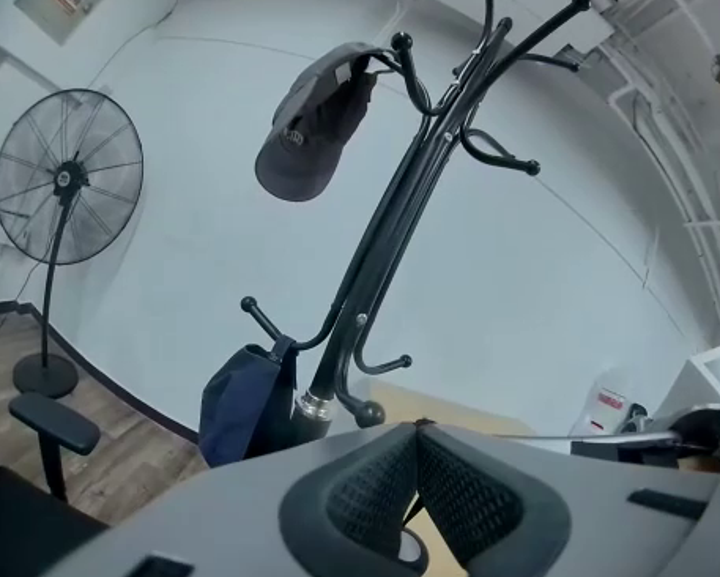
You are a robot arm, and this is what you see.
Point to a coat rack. (386, 230)
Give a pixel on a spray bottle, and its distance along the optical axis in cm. Not in frame
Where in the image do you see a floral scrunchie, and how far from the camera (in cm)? No floral scrunchie visible
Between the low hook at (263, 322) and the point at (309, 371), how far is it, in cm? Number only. 95.5
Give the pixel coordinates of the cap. (314, 120)
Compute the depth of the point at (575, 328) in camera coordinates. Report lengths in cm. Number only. 120.7
